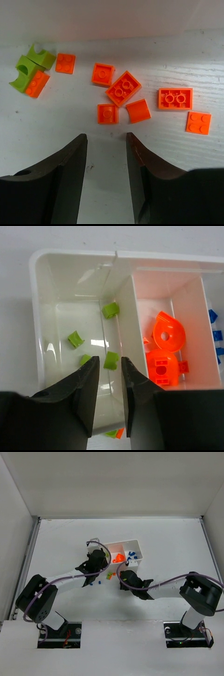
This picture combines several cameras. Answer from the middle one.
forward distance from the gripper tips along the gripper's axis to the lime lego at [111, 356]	5 cm.
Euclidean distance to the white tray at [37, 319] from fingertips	7 cm.
